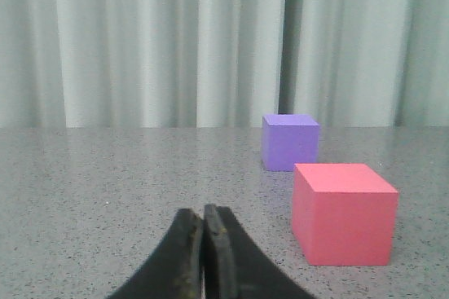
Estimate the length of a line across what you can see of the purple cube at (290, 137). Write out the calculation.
Actual span ≈ 7.1 cm
Edge pixels: (290, 115), (290, 170)
Apparent span = 170 - 115 = 55 px
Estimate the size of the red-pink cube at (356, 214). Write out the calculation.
Actual span ≈ 8.2 cm
Edge pixels: (292, 214), (395, 214)
Apparent span = 395 - 292 = 103 px
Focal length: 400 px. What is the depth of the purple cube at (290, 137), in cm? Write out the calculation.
Distance = focal length · actual span / apparent span = 400 · 7.1 / 55 = 51.6 cm
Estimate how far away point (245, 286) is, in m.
0.071
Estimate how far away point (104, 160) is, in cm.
52.9
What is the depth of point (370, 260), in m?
0.300
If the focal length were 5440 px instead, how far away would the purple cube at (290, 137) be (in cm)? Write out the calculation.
Distance = focal length · actual span / apparent span = 5440 · 7.1 / 55 = 702.3 cm
